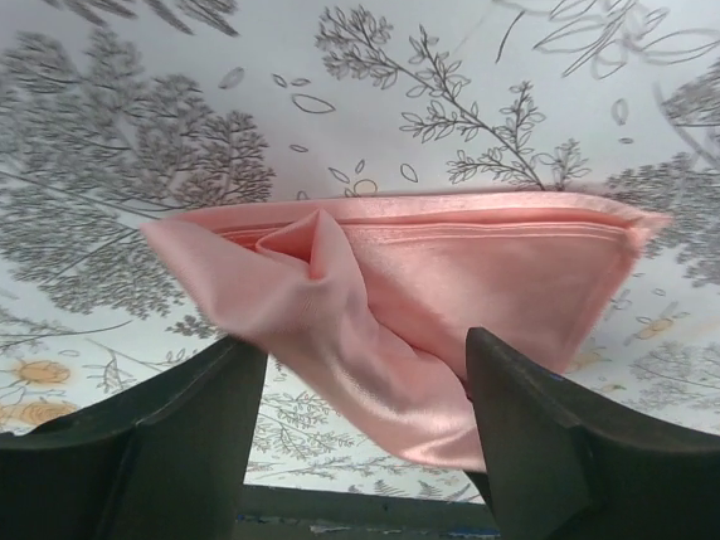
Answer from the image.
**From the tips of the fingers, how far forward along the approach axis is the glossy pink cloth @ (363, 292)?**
Around 0.025 metres forward.

